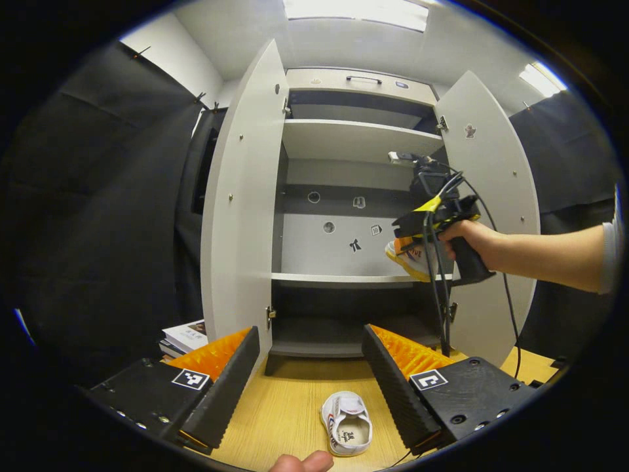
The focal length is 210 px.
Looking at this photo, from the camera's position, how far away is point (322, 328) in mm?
533

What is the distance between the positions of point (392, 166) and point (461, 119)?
0.352m

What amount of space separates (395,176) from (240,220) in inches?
24.10

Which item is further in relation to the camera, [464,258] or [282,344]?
[282,344]

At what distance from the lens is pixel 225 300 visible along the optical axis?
0.742 ft

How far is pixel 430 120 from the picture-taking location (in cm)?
50.8

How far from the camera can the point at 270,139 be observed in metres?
0.384

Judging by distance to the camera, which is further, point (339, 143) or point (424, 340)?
point (339, 143)

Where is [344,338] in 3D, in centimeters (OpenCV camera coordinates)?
(7.6, 29.5, 46.9)

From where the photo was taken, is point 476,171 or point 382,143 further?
point 382,143

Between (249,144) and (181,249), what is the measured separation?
77.8cm

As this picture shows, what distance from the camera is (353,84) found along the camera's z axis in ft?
1.597

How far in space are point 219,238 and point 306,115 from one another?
64.0 cm

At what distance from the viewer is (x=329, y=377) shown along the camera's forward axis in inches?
16.80

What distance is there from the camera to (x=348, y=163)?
695 mm

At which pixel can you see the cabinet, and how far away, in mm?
[352, 141], 557 mm

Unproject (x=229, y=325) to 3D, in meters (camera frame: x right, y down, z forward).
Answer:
(-0.107, 0.127, 0.227)

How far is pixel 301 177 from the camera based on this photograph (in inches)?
27.44

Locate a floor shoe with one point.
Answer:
[347,432]
